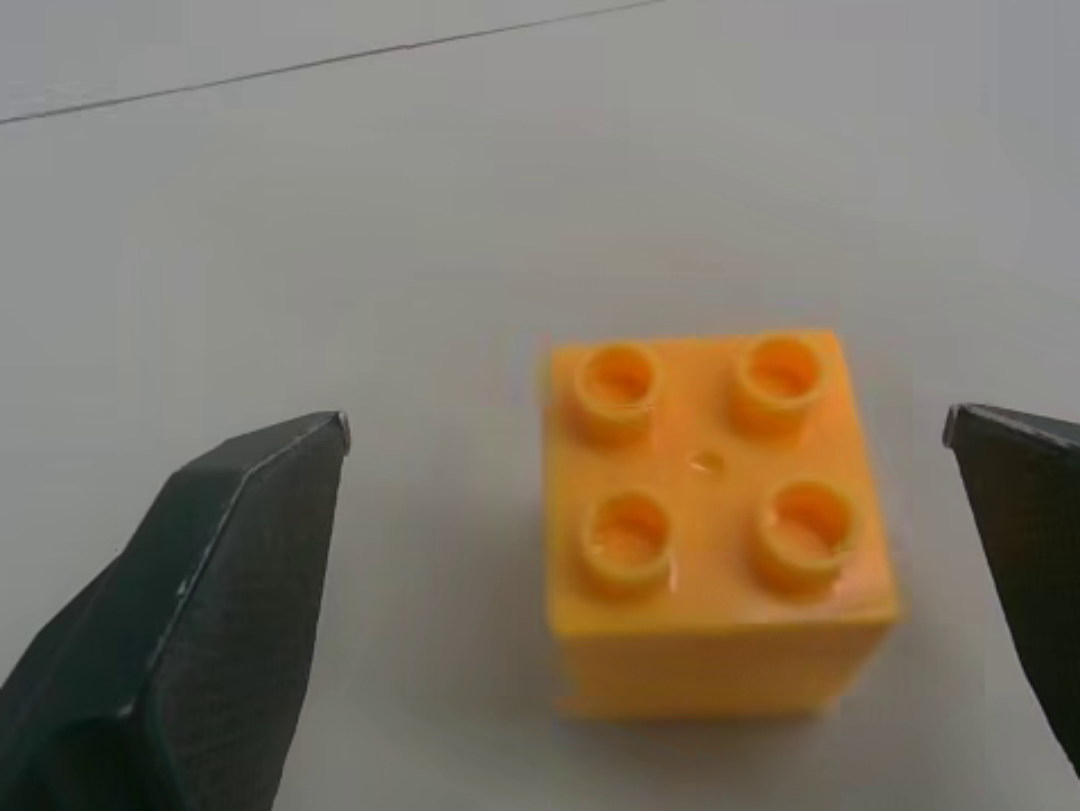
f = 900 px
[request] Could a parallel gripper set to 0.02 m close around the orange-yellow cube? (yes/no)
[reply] No.
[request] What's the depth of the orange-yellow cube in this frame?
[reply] 0.084 m.
